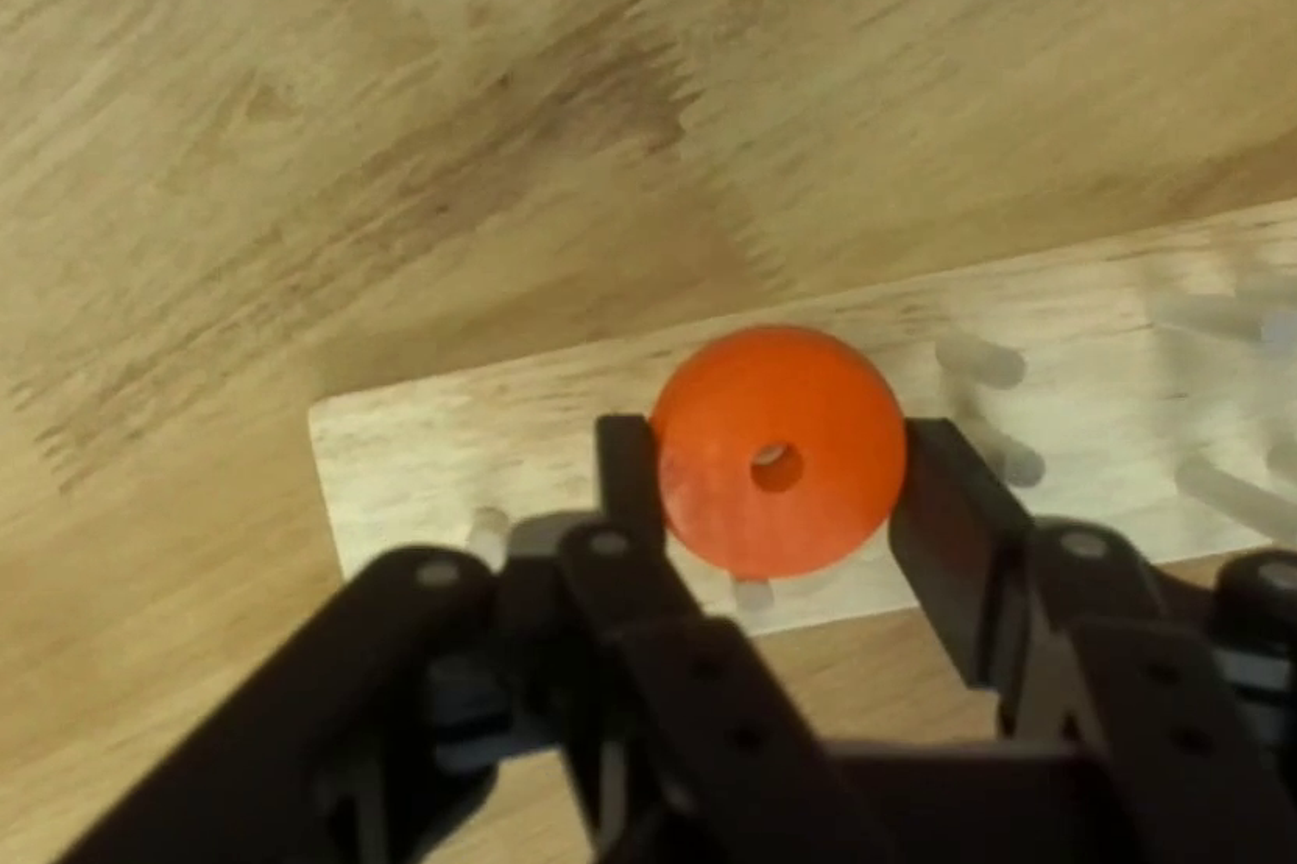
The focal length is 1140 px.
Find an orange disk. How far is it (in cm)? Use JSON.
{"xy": [781, 392], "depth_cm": 15.8}
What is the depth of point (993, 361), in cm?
18.3
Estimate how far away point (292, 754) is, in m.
0.09
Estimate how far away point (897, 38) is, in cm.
19.1
